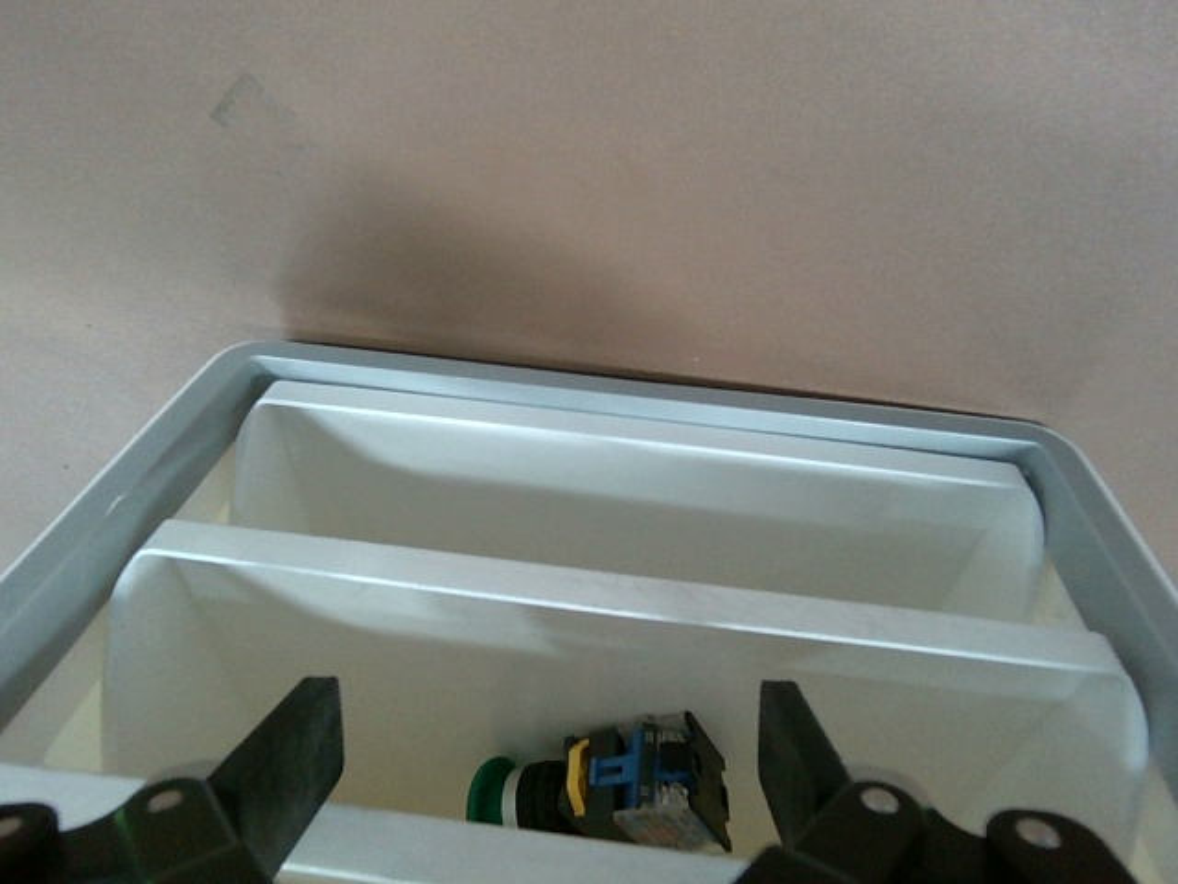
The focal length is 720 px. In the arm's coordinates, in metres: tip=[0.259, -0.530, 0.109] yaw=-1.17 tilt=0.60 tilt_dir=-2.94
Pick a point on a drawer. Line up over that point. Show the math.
Drawer: pixel (608, 608)
Where the gripper would land: (566, 629)
Gap right in the image ≈ 0.011 m
Gap up in the image ≈ 0.011 m
Image right, in the arm's axes = (cos(yaw), sin(yaw)) = (cos(-1.17), sin(-1.17)) = (0.390, -0.921)
Image up, in the arm's axes = (-sin(yaw), cos(yaw)) = (0.921, 0.390)
Move = gap right × image right + gap up × image up = 0.011 × (0.390, -0.921) + 0.011 × (0.921, 0.390) = (0.014, -0.006) m
Target = tip + move = (0.259, -0.530) + (0.014, -0.006) = (0.273, -0.536) m
Distance to move = √(0.014² + (-0.006)²) = 0.015 m
Lined up already (within 0.02 m)? 0.015 < 0.02, so yes
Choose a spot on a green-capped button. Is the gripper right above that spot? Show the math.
Green-capped button: pixel (615, 781)
Where the gripper would land: (566, 629)
Gap right in the image ≈ 0.013 m
Gap up in the image ≈ -0.056 m
Image right, in the arm's axes = (cos(yaw), sin(yaw)) = (cos(-1.17), sin(-1.17)) = (0.390, -0.921)
Image up, in the arm's axes = (-sin(yaw), cos(yaw)) = (0.921, 0.390)
Move = gap right × image right + gap up × image up = 0.013 × (0.390, -0.921) + (-0.056) × (0.921, 0.390) = (-0.047, -0.034) m
Target = tip + move = (0.259, -0.530) + (-0.047, -0.034) = (0.212, -0.564) m
Distance to move = √((-0.047)² + (-0.034)²) = 0.058 m
Lined up (within 0.02 m)? 0.058 ≥ 0.02, so no
